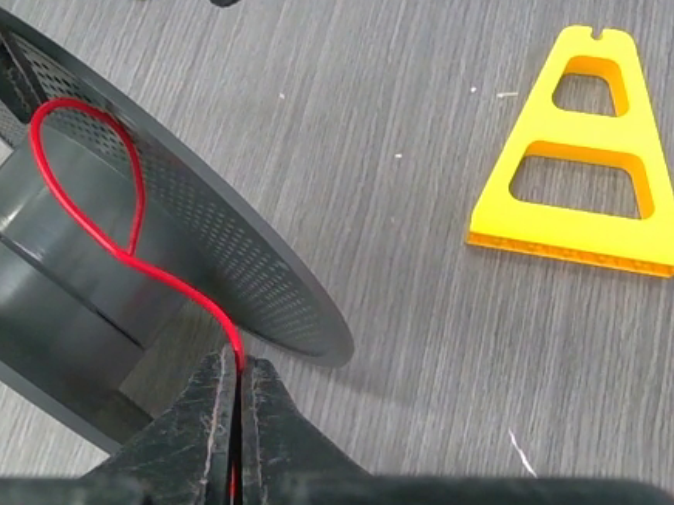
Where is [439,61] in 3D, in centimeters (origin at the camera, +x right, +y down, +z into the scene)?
(5.4, -10.4, 38.0)

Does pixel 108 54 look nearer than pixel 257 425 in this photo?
No

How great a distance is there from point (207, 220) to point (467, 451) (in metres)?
0.18

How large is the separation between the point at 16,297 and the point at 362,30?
0.28 metres

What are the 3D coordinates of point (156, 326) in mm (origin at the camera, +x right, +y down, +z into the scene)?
(-57, 24, 206)

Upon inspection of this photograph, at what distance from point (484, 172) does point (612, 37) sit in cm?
9.4

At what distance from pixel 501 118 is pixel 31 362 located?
0.28 meters

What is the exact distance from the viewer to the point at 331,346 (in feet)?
0.70

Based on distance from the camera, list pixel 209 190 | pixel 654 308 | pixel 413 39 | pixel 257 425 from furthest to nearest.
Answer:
pixel 413 39 → pixel 654 308 → pixel 209 190 → pixel 257 425

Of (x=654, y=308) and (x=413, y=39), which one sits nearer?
(x=654, y=308)

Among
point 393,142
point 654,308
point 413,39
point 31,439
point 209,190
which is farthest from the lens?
point 413,39

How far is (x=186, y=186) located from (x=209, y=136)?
206 millimetres

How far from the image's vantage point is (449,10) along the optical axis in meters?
0.39

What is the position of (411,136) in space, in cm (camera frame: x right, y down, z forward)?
(3.8, -6.0, 36.3)

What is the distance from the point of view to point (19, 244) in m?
0.17

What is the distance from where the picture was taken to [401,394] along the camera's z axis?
313 mm

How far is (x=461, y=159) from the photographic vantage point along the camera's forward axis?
0.36 m

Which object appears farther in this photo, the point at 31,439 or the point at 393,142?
the point at 393,142

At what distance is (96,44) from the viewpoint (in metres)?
0.39

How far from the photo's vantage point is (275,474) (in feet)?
0.26

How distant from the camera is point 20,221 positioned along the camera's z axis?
17.6cm

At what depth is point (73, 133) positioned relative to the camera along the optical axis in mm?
174

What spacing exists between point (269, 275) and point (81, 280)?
2.10 inches
